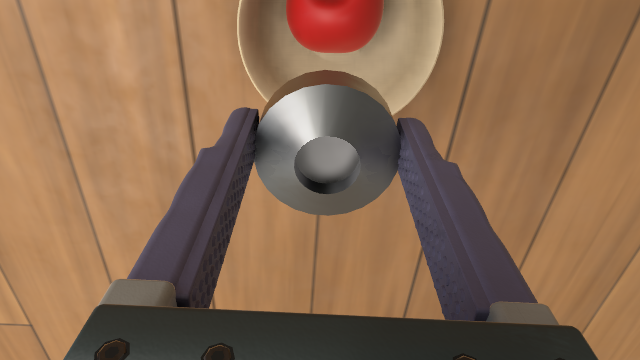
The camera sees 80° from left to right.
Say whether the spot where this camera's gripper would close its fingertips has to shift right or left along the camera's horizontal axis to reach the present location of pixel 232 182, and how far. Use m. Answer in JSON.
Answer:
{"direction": "left", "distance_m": 0.030}

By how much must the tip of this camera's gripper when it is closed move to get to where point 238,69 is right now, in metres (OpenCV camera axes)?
(-0.077, -0.079, 0.179)

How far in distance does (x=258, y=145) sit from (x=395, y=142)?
0.177 feet

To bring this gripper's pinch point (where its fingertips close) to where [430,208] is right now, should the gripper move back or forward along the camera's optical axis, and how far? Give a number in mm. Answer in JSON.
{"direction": "back", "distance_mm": 54}

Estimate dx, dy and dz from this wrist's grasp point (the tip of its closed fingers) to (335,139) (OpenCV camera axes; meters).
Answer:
(0.003, 0.006, -0.017)

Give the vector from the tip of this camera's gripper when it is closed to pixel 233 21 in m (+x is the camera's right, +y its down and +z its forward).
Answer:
(-0.077, -0.113, 0.157)

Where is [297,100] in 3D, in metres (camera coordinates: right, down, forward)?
(-0.008, -0.029, 0.140)

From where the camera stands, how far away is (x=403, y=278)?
487 millimetres

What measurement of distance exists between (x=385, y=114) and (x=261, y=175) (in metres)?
0.056

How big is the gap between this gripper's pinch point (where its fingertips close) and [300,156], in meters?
0.021

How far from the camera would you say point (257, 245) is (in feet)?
1.501

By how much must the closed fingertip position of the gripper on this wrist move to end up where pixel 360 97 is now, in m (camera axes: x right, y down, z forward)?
(0.012, -0.009, -0.027)

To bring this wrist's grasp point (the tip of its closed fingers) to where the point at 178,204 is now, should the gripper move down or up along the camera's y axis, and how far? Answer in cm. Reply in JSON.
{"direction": "down", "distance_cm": 2.8}

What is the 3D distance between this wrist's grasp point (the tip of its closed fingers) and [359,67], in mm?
186

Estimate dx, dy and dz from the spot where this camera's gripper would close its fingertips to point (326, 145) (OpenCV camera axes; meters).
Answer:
(-0.001, 0.008, -0.015)

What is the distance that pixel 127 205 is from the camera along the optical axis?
42.6cm

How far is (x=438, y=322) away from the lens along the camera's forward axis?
63 millimetres

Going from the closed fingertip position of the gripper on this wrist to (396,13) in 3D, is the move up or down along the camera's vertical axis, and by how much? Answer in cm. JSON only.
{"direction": "up", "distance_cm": 11.3}

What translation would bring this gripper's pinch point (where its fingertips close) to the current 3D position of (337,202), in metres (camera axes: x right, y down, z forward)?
(0.004, 0.031, -0.006)

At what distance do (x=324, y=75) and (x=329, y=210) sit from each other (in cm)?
5.7
